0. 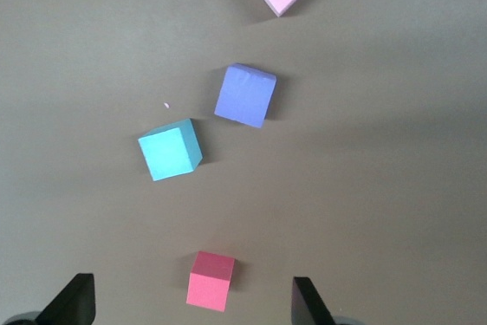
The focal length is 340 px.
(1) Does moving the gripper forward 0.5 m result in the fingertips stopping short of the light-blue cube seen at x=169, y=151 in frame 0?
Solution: No.
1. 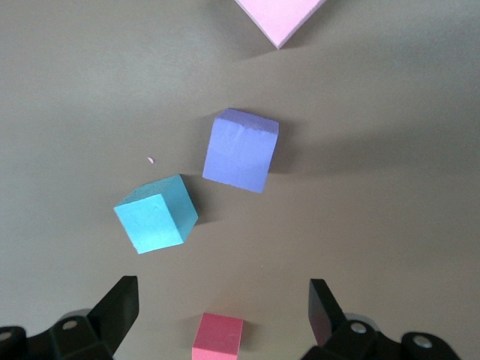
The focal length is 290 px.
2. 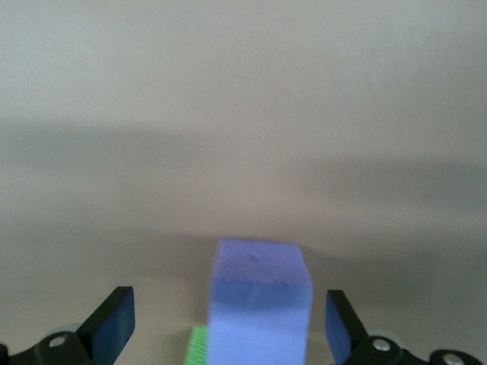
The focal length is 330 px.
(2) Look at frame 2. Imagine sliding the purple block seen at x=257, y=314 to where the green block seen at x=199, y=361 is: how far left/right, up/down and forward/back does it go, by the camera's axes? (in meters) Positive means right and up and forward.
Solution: (-0.041, -0.053, 0.047)
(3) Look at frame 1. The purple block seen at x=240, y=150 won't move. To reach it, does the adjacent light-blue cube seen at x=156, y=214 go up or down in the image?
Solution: up
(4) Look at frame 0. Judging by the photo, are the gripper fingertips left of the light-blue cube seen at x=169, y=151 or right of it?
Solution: right
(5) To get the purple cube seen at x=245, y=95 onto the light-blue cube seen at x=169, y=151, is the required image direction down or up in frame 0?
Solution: down
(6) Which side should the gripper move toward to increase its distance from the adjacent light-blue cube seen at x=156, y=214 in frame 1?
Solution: right
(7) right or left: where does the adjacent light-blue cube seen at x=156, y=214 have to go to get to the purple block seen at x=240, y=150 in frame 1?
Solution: right
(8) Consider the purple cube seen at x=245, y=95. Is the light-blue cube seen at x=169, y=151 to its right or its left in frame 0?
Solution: left
